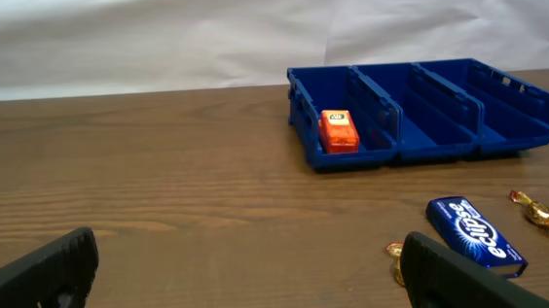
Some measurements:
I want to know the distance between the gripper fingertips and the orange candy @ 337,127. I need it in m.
About 0.319 metres

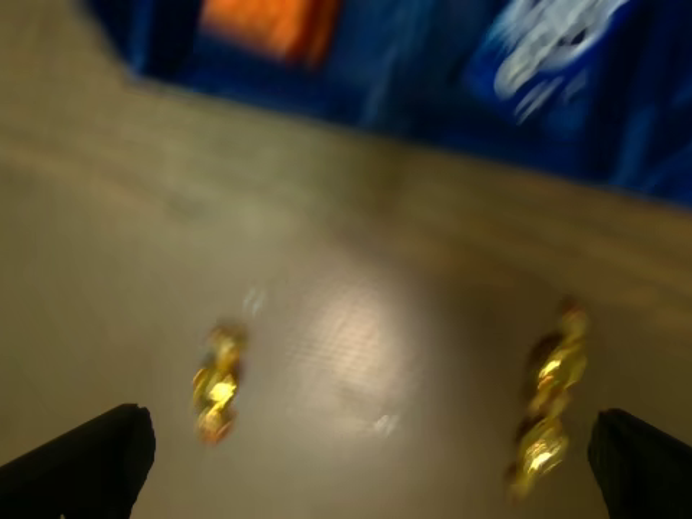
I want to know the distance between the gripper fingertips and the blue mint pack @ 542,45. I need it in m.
About 0.146 metres

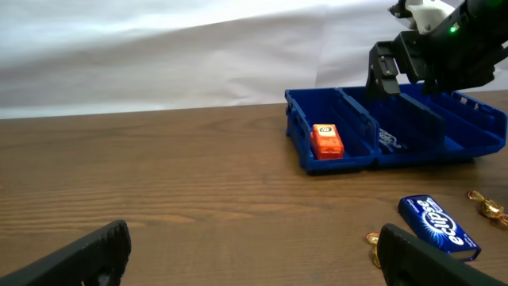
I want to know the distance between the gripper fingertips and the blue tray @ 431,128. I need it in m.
About 0.396 metres

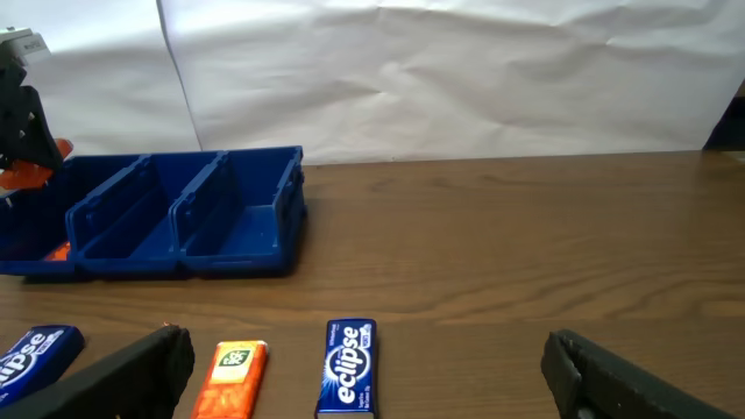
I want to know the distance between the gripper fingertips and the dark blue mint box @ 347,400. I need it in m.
About 0.168 metres

